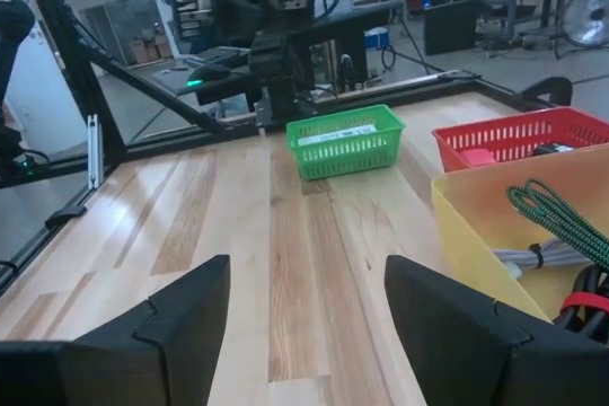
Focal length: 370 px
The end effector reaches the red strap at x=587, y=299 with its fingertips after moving 18.4 cm right, 7.8 cm down and 9.6 cm forward.
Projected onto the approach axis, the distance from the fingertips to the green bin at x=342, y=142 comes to 37.7 cm.
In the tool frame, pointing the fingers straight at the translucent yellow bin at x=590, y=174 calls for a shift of 26.4 cm right and 3.0 cm down.
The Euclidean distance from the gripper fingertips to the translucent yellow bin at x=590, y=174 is 33.9 cm.
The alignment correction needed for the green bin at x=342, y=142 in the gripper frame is 7.6 cm right and 3.5 cm down.
